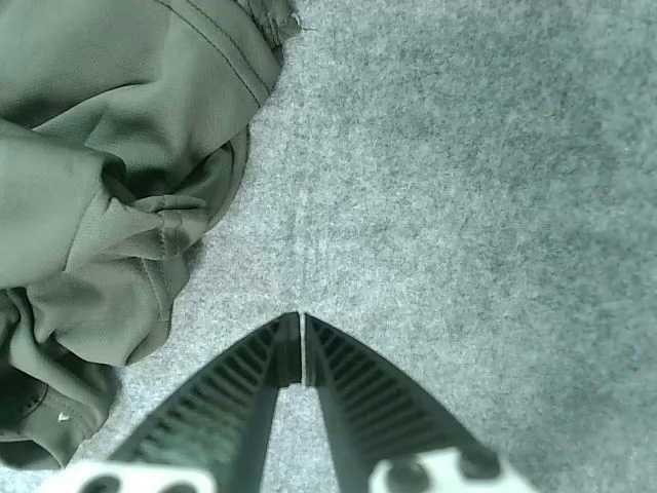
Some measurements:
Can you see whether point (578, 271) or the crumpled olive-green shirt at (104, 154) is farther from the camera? Point (578, 271)
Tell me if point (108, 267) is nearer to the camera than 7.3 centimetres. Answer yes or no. No
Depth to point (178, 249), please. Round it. About 18 centimetres
